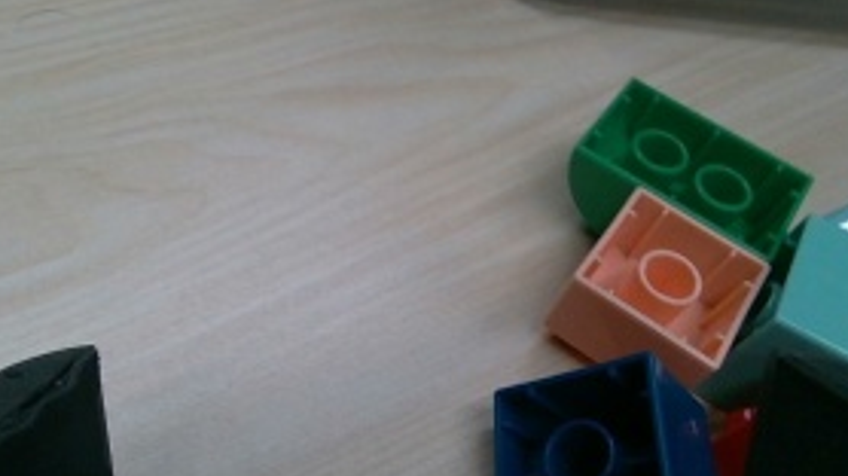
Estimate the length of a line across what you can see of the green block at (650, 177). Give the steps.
True size ≈ 4.8 cm
Opposite edges: (579, 138), (778, 246)
Size in the image = √((778 − 579)² + (246 − 138)²) = 226 px
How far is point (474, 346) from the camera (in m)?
0.15
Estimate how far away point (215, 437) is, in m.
0.13
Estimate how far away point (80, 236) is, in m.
0.15
